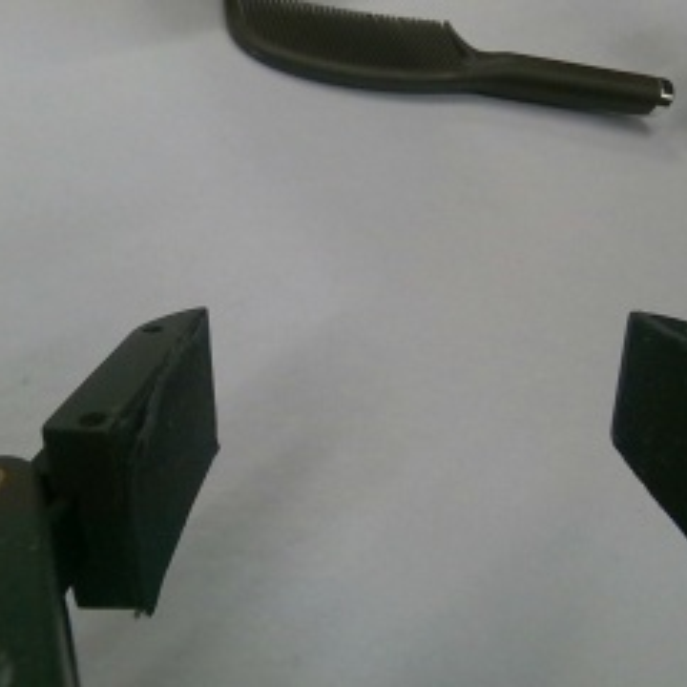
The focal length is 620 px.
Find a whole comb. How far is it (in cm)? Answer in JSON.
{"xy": [336, 47], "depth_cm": 25.0}
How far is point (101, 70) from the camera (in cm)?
20.6
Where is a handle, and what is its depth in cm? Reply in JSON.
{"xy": [519, 78], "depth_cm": 27.8}
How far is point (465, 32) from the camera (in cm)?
31.1
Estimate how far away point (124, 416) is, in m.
0.07
